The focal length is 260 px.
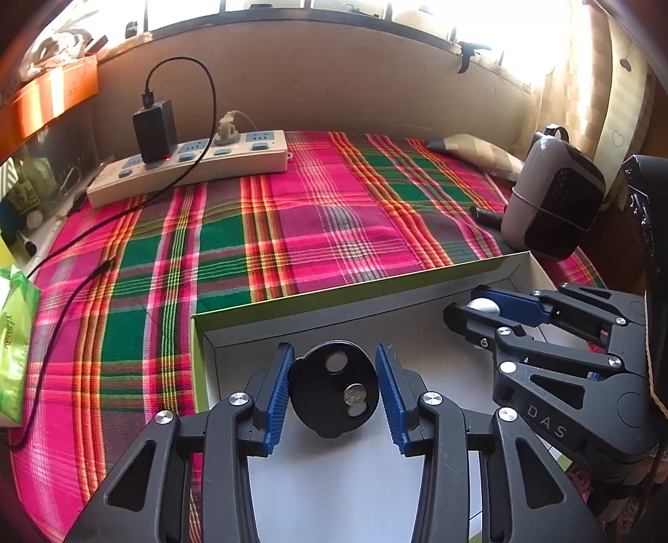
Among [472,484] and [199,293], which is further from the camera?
[199,293]

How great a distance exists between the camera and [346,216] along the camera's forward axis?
21.4 centimetres

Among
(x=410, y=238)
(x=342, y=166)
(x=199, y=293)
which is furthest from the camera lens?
(x=342, y=166)

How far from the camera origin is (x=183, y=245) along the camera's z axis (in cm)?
17.5

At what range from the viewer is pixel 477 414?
0.070 m

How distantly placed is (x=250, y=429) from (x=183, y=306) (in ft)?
0.350

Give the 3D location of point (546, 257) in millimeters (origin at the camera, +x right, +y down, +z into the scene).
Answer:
(236, -29, 213)

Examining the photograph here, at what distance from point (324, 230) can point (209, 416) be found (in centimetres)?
16.0

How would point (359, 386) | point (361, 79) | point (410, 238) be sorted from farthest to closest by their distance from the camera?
point (361, 79) > point (410, 238) > point (359, 386)

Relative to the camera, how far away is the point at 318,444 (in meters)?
0.107

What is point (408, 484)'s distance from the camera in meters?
0.096

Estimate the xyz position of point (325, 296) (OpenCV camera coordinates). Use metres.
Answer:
(-0.004, 0.006, 0.123)

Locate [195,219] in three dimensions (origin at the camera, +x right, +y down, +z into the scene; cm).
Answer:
(-12.0, -5.6, 19.5)

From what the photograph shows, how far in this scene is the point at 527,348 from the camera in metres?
0.088

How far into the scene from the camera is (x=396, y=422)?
0.076 metres

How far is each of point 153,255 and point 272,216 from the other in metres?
0.103

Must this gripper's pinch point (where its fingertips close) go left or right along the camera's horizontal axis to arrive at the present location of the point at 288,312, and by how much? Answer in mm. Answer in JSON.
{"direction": "left", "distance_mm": 22}

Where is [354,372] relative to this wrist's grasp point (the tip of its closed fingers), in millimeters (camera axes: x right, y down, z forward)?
(9, 4, -22)

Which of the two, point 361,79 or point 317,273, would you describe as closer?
point 317,273

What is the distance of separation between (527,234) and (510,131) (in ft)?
1.573

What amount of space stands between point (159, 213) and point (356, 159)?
23.6 centimetres

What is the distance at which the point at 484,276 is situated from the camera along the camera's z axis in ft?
0.554

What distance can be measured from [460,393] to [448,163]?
347mm

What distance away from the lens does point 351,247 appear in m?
0.192

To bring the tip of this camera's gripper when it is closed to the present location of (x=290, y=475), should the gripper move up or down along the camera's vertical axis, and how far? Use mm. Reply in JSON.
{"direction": "down", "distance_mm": 54}

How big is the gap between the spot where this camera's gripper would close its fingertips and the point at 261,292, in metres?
0.060

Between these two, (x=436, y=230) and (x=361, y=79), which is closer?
(x=436, y=230)
